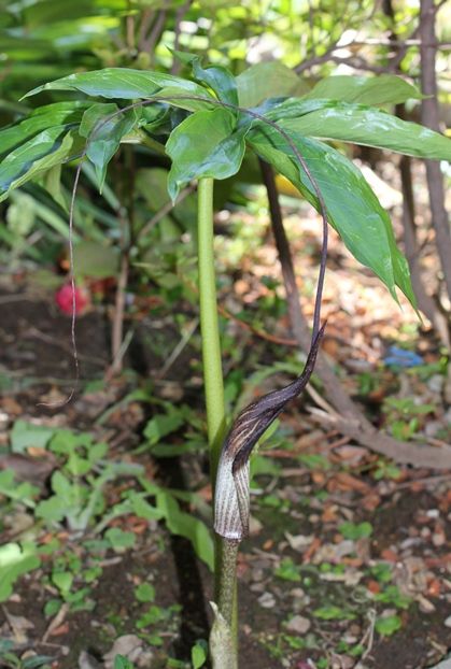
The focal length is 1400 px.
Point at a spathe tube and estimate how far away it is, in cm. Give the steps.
Pixel: (242, 449)
Opposite edges: (214, 528), (324, 324)
Size in the image = √((324 - 214)² + (528 - 324)²) = 232 px
Physical size ≈ 13.1 cm
Depth = focal length × physical size / size in the image = 1400 × 13.1 / 232 = 79.1 cm
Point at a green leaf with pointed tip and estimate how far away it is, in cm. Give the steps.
Pixel: (124, 85)
Opposite edges: (29, 91), (206, 89)
Size in the image = √((206 - 29)² + (91 - 89)²) = 177 px
Physical size ≈ 9.5 cm
Depth = focal length × physical size / size in the image = 1400 × 9.5 / 177 = 75.1 cm
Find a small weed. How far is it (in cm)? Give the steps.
Pixel: (334, 613)
Opposite edges: (313, 611), (354, 615)
Size in the image = √((354 - 313)² + (615 - 611)²) = 41 px
Physical size ≈ 3.3 cm
Depth = focal length × physical size / size in the image = 1400 × 3.3 / 41 = 112.7 cm
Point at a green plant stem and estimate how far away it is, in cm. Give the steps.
Pixel: (209, 325)
Opposite edges: (202, 179), (213, 488)
Size in the image = √((213 - 202)² + (488 - 179)²) = 309 px
Physical size ≈ 18.4 cm
Depth = focal length × physical size / size in the image = 1400 × 18.4 / 309 = 83.4 cm
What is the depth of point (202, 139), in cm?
73.8
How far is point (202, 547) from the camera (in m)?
1.151
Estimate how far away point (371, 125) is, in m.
0.772
